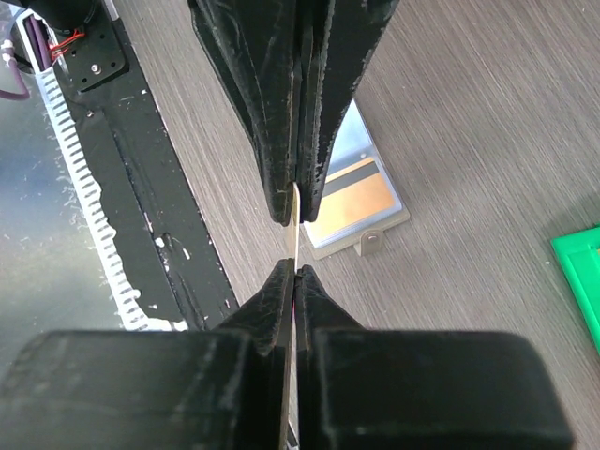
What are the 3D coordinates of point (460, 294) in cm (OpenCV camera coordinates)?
(15.2, 6.7, 34.8)

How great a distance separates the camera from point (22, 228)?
42.9 centimetres

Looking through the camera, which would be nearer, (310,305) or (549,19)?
(310,305)

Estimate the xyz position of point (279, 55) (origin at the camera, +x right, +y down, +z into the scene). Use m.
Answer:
(-0.005, -0.038, 0.082)

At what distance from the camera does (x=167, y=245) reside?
1.313 feet

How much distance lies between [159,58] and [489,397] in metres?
0.48

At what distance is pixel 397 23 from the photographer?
383 mm

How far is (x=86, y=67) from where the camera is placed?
0.43 metres

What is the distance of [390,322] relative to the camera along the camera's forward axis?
35.6cm

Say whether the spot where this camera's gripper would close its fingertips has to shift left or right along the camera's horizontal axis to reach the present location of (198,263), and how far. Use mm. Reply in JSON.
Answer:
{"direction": "left", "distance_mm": 108}

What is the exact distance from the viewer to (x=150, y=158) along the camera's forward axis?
0.41 metres

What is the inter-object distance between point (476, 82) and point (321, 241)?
0.730 ft

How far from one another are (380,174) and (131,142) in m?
0.28

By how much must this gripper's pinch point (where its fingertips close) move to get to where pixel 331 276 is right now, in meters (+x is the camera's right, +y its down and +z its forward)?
(0.033, 0.034, 0.220)

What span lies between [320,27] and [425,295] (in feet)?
1.04

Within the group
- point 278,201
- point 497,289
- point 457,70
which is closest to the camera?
point 278,201

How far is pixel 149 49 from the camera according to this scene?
0.43 meters

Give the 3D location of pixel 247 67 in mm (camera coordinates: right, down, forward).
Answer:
(-12, -36, 84)

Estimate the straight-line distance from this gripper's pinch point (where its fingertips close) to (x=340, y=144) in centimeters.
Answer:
24.6

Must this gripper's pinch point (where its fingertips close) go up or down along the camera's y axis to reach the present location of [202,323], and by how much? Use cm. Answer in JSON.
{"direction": "down", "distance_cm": 8.6}

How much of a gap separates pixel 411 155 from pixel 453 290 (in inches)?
5.44

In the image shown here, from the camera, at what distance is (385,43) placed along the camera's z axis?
383mm

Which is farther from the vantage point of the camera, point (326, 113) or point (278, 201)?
point (278, 201)

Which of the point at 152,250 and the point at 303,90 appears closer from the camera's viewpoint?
the point at 303,90

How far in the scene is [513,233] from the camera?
34.6 centimetres

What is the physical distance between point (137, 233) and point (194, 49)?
220 mm

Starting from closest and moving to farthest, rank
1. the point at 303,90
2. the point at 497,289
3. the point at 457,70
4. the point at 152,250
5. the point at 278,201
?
1. the point at 303,90
2. the point at 278,201
3. the point at 497,289
4. the point at 457,70
5. the point at 152,250
